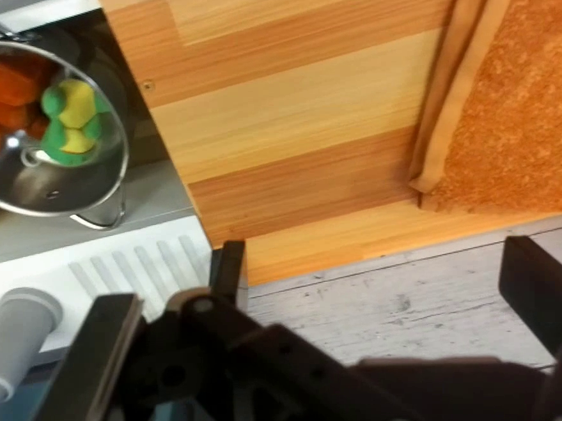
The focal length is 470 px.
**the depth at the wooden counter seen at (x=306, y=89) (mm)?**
296

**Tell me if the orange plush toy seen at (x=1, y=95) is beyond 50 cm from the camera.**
No.

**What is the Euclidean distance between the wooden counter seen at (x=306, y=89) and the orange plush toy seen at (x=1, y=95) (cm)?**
20.2

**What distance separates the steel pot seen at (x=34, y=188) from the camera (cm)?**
35.8

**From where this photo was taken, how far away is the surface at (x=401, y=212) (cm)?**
34.9

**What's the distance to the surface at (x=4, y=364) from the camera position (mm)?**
343

